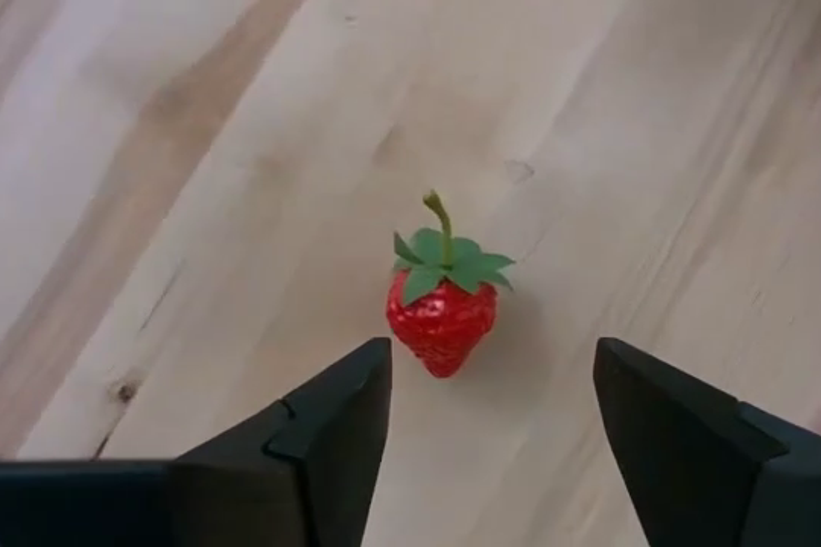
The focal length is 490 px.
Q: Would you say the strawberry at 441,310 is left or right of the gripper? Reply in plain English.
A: The side of the gripper that the strawberry at 441,310 is on is the left.
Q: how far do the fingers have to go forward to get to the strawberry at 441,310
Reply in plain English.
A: The forward distance from the fingertips along the gripper's pointing direction to the strawberry at 441,310 is 2.5 centimeters.
